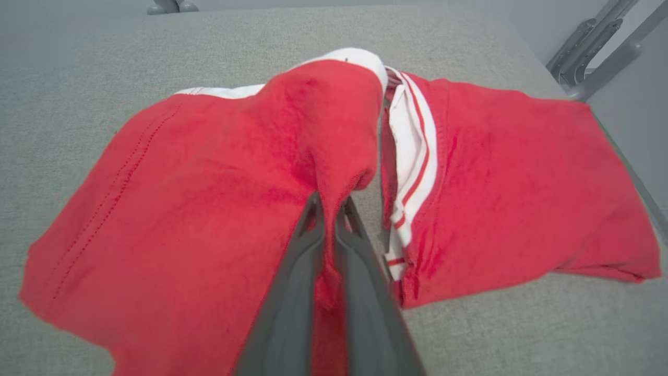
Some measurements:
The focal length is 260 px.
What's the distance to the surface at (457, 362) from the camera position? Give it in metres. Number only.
0.143
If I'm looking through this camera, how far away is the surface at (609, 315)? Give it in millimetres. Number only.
159
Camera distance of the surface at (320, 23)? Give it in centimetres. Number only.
29.6
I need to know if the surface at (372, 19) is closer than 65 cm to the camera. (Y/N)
Y
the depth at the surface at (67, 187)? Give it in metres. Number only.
0.177
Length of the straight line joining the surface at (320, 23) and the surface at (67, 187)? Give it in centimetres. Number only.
28.7
